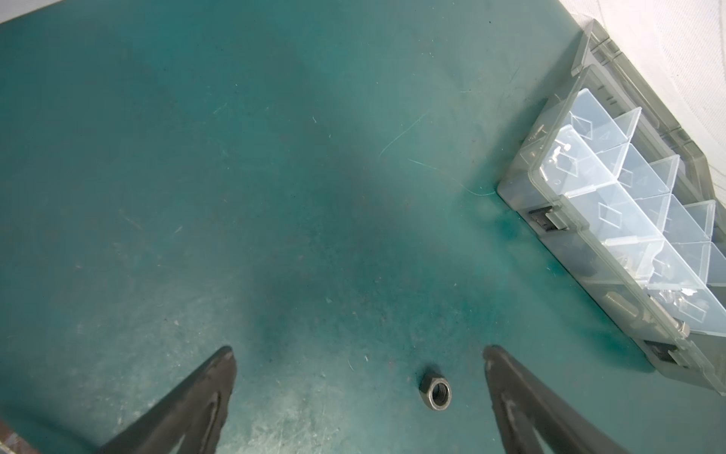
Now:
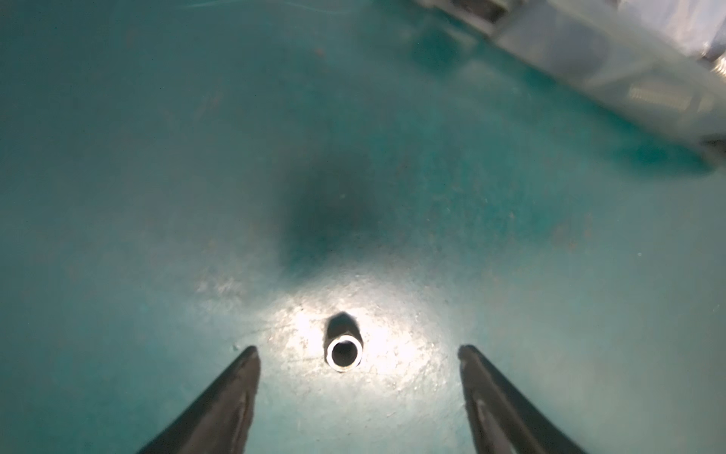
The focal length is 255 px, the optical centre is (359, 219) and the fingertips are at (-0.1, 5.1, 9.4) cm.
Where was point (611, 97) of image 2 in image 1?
[596, 294]
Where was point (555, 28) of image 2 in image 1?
[576, 246]
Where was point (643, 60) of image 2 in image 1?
[616, 280]
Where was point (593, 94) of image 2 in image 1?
[587, 288]
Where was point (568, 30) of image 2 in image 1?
[581, 250]
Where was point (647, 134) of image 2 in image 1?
[615, 325]
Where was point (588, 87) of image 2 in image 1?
[584, 283]
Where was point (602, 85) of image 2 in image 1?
[592, 285]
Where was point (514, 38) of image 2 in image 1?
[551, 241]
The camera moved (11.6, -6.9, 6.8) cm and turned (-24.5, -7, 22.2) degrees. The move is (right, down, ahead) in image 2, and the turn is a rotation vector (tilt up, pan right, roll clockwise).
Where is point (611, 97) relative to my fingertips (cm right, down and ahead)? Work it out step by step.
Same point in image 1: (596, 294)
Lens distortion: small
Corrected for the turn = (596, 294) rotated by (24.5, 7, -22.2) degrees = (666, 67)
Disparity in x = 666 - 611 = 55 px
Pixels from centre = 666 - 359 = 307 px
Depth = (focal length * move right - pixels from centre * move ahead) / disparity = (255 * 11.6 - 307 * 6.8) / 55 = (2958 - 2087.6) / 55 = 870.4 / 55 = 15.8 cm
Right of the camera ≈ 15.7 cm
Down from the camera ≈ -7.1 cm
From the fingertips = (right, down, depth) - fingertips = (15.7, -7.1, 15.8) - (-0.1, 5.1, 9.4) = (15.8, -12.2, 6.4) cm
Would closing now pinch that exact spot? no
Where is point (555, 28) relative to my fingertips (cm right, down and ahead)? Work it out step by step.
Same point in image 1: (576, 246)
Lens distortion: small
Corrected for the turn = (576, 246) rotated by (24.5, 7, -22.2) degrees = (641, 13)
Disparity in x = 641 - 555 = 86 px
Pixels from centre = 641 - 359 = 282 px
Depth = (focal length * move right - pixels from centre * move ahead) / disparity = (255 * 11.6 - 282 * 6.8) / 86 = (2958 - 1917.6) / 86 = 1040.4 / 86 = 12.1 cm
Right of the camera ≈ 9.4 cm
Down from the camera ≈ -8.5 cm
From the fingertips = (right, down, depth) - fingertips = (9.4, -8.5, 12.1) - (-0.1, 5.1, 9.4) = (9.5, -13.6, 2.7) cm
Would closing now pinch that exact spot? no
